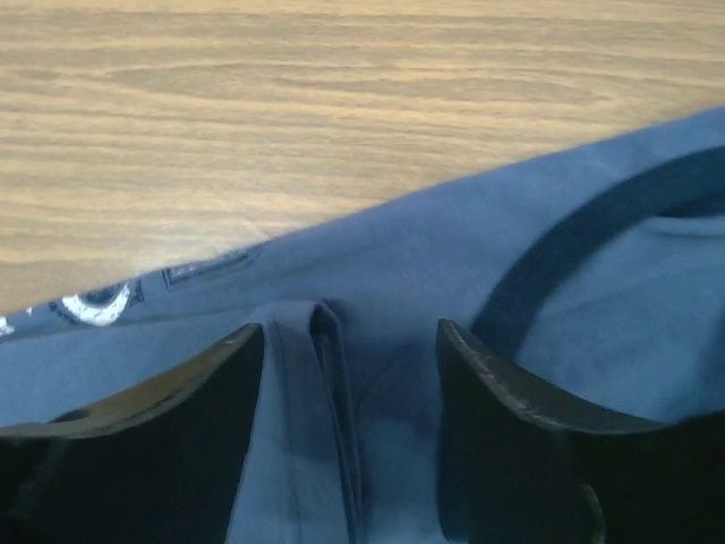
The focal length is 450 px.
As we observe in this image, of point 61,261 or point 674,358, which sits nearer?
point 674,358

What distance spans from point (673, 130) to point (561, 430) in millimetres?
161

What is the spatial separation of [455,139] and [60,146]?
0.559 feet

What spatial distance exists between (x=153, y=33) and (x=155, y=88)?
0.024 metres

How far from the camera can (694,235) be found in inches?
6.54

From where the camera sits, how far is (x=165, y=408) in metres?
0.080

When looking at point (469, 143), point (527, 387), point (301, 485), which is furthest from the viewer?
point (469, 143)

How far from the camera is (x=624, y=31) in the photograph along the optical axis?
0.582 ft

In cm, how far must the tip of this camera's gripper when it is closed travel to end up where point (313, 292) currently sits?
3.0

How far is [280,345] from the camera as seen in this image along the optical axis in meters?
0.158

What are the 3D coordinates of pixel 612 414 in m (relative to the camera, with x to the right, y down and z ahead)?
(0.041, 0.023, 0.074)

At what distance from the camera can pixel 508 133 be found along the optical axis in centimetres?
18.0

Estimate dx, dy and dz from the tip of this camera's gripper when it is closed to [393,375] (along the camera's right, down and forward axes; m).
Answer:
(0.016, 0.018, 0.018)

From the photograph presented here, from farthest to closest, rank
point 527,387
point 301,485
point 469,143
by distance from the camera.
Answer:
point 469,143, point 301,485, point 527,387

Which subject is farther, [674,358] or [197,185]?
[197,185]

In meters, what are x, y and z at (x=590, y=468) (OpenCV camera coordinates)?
(0.025, 0.022, 0.050)

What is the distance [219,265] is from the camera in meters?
0.172

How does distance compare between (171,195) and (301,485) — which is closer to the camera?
(301,485)

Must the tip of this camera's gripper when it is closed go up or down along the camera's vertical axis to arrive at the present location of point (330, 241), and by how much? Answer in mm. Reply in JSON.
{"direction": "up", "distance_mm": 32}

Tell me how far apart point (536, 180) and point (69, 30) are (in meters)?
0.209

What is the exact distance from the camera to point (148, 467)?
7.2 cm

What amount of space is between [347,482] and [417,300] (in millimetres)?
70

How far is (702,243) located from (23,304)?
0.279m

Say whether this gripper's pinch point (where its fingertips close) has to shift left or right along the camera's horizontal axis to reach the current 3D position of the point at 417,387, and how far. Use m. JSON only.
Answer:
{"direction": "right", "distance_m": 0.025}

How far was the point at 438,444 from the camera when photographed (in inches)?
6.46

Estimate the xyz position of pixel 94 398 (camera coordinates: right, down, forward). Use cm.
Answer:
(-10.6, 4.8, 17.4)

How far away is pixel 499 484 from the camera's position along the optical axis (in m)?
0.084
